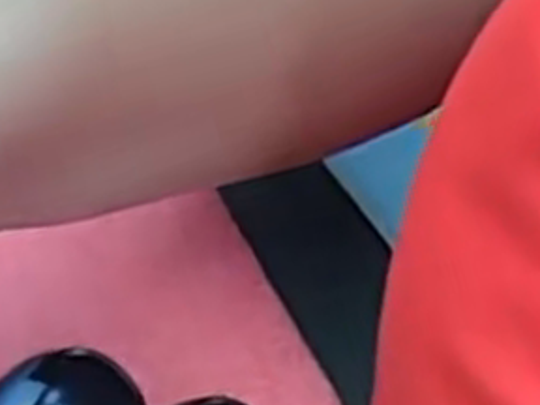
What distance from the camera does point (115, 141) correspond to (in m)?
0.29

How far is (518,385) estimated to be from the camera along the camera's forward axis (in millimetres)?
229

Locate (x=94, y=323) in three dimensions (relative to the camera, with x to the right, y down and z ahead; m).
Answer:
(-0.046, 0.032, 0.366)

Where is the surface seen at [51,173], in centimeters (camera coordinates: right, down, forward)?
(-4.4, -0.6, 28.1)

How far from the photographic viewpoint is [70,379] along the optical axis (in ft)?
1.09

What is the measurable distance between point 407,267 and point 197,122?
6.6 centimetres

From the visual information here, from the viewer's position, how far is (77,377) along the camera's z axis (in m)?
0.33

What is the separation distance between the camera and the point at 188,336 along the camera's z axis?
369mm

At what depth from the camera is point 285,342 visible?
370 millimetres

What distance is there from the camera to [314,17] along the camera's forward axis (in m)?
0.32

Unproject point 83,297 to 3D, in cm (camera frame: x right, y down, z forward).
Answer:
(-4.9, 2.5, 36.7)

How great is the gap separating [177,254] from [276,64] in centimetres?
8.1

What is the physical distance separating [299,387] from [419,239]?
10.6 cm

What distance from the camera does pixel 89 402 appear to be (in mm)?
332

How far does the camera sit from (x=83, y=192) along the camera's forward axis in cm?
29.7

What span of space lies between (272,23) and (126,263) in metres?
0.09

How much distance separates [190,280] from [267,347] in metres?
0.03
